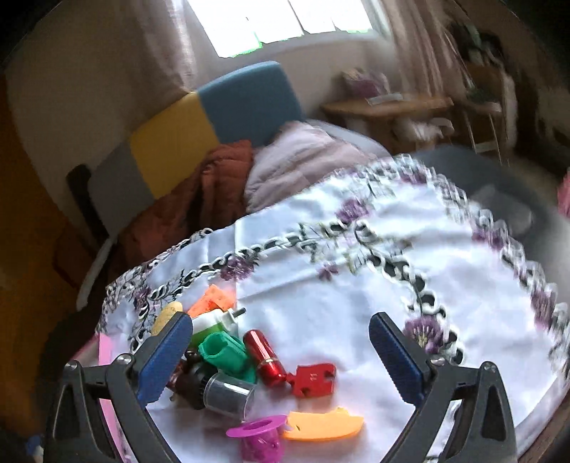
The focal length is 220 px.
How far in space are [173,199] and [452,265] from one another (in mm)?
834

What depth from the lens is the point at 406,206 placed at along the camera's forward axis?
30.0cm

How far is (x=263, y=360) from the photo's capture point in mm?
198

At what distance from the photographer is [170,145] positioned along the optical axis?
0.748 meters

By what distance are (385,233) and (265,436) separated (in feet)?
0.921

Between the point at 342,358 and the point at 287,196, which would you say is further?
the point at 287,196

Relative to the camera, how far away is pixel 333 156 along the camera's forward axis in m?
0.493

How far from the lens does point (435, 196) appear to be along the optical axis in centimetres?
28.8

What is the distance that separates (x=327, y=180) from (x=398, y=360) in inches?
15.89

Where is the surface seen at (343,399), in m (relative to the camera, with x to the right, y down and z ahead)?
(0.058, 0.138, 0.160)

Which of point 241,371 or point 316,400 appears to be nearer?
point 316,400

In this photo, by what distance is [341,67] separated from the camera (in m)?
0.885

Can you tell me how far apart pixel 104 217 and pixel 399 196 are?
1.202 metres

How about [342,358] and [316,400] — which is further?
[342,358]

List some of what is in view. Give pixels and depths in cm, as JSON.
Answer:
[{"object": "black cap", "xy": [197, 383], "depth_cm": 16.9}, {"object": "flat orange plastic slice", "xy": [322, 426], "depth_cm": 12.9}, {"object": "orange plastic block", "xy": [214, 301], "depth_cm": 28.2}, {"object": "shiny red metal cylinder", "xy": [265, 358], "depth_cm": 19.9}]

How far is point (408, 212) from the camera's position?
0.289m

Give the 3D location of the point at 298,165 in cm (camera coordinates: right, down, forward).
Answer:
(4.4, -20.9, 52.0)

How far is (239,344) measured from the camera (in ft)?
0.689
